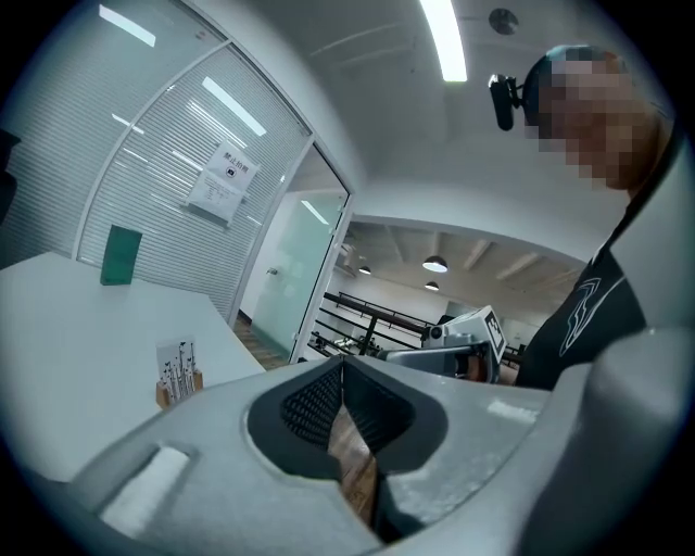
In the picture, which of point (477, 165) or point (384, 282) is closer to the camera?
point (477, 165)

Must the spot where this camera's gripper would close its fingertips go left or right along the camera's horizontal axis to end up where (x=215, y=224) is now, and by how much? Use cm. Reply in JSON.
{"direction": "left", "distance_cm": 85.1}

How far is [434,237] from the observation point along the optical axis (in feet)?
13.85

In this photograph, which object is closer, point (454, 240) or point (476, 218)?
point (476, 218)

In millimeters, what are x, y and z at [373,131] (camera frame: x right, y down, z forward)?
(408, -2114, 1931)

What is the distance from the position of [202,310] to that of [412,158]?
9.432 ft

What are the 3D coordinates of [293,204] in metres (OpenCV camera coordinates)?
(-0.825, -1.143, 2.447)

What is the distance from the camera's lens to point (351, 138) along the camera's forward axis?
5.549 feet

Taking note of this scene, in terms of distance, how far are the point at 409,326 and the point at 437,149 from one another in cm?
251.2

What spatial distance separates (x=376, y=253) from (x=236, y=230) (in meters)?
5.67

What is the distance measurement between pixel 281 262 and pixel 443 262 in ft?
9.67

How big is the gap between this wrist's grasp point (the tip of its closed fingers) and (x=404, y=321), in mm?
1780

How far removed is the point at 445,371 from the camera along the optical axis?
0.445 ft

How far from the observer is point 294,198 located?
2458mm

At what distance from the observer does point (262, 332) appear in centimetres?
220.4

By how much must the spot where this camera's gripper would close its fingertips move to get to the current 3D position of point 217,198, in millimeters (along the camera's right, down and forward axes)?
(-815, -546, 717)

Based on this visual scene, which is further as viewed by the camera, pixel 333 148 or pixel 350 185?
pixel 350 185

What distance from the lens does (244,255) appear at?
111.4cm

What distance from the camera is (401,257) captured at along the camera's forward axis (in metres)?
6.02

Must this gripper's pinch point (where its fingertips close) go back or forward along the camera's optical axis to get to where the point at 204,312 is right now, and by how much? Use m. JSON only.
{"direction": "forward", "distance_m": 0.534}

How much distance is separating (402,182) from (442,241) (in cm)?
304.6

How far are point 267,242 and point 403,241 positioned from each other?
4.17 meters

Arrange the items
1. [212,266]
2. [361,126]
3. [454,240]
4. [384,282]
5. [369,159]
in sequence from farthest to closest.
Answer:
[384,282]
[454,240]
[369,159]
[361,126]
[212,266]

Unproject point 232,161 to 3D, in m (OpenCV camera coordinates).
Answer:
(-0.735, -0.752, 0.818)

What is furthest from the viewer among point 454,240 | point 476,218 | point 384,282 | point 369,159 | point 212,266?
point 384,282

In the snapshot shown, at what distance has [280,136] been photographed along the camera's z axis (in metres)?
1.03

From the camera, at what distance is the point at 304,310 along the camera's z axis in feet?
6.46
